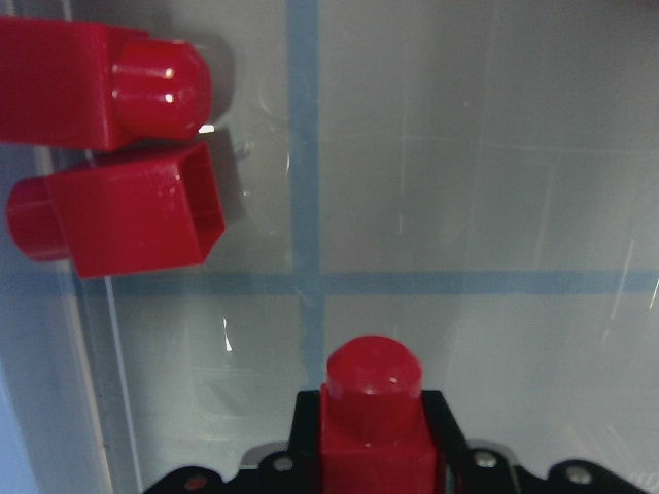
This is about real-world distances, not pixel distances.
line length the point at [11, 106] to the point at [369, 72]: 101 millimeters
the point at [312, 162] distance from lens: 164 millimeters
the point at [591, 428] camera range: 212 millimeters
camera depth of the point at [252, 224]: 172 millimeters
